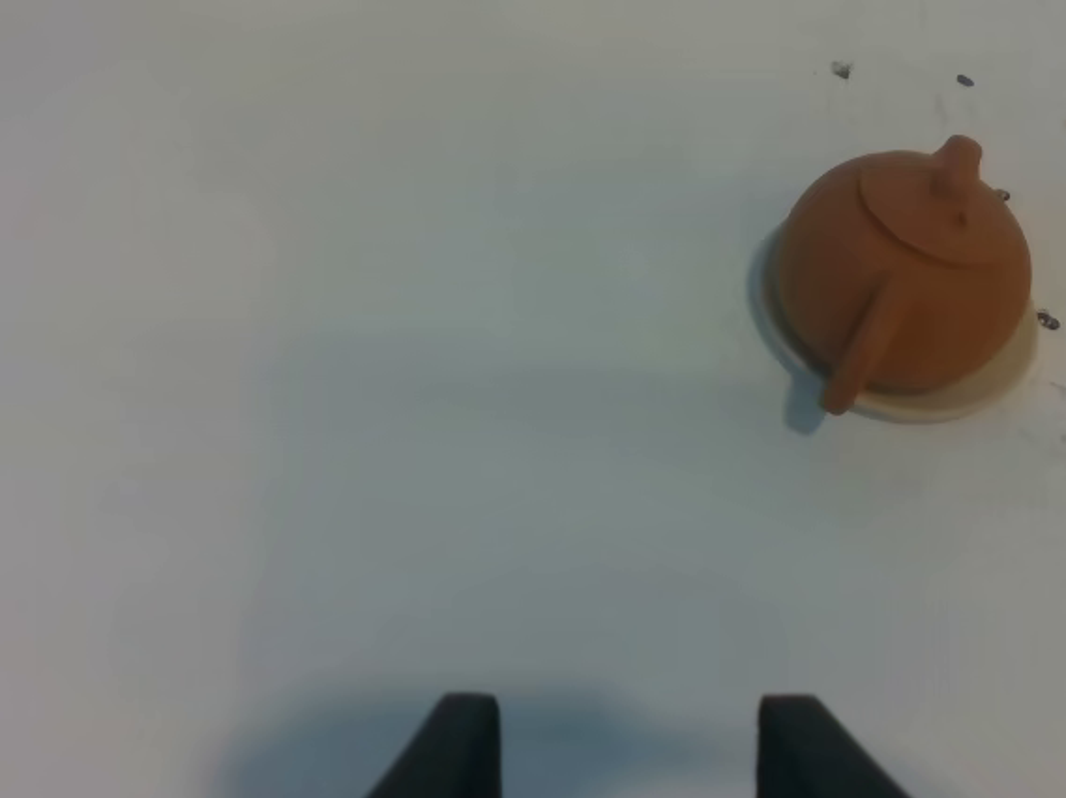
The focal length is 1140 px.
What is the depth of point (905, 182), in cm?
38.5
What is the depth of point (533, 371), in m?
0.41
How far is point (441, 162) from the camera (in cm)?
45.7
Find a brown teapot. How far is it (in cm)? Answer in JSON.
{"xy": [902, 253], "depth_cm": 37.3}
